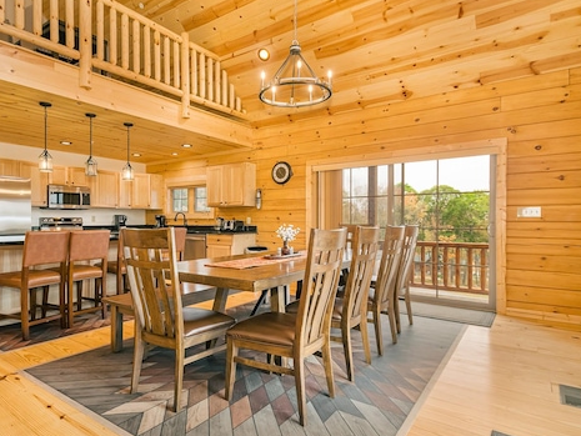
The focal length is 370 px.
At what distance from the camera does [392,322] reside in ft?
11.0

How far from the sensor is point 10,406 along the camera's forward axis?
76.9 inches

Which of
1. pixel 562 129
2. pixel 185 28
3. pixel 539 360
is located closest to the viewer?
pixel 539 360

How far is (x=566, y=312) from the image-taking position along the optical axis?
161 inches

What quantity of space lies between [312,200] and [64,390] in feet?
13.4

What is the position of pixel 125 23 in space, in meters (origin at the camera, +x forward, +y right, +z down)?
(3.79, -1.80, -2.13)

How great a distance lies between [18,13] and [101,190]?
12.9ft

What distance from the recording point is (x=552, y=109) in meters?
4.12

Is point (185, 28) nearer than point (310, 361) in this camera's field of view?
No

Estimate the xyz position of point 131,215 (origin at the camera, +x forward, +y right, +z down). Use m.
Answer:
(7.48, -3.40, -0.05)

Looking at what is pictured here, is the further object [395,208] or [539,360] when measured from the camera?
[395,208]

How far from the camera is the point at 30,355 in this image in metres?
2.70

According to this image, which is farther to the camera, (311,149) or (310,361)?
(311,149)

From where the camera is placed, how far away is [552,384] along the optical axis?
266 cm

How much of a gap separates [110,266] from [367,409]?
10.6ft

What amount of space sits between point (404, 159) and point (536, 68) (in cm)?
157

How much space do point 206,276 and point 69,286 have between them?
203cm

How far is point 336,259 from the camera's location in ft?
7.23

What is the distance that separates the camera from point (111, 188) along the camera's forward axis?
6690mm

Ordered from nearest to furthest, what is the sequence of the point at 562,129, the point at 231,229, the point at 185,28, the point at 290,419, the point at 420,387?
the point at 290,419
the point at 420,387
the point at 562,129
the point at 185,28
the point at 231,229

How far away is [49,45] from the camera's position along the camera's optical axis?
125 inches

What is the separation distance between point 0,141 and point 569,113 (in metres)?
7.56

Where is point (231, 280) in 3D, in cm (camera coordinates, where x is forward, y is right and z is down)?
(203, -33, 35)
